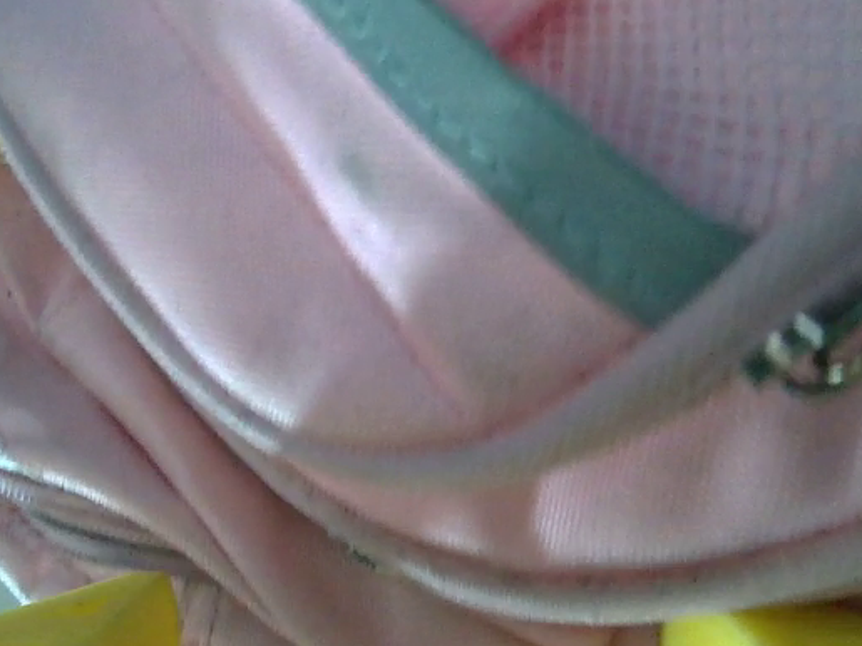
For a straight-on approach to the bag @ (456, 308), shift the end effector 0 centimetres right and 5 centimetres up.
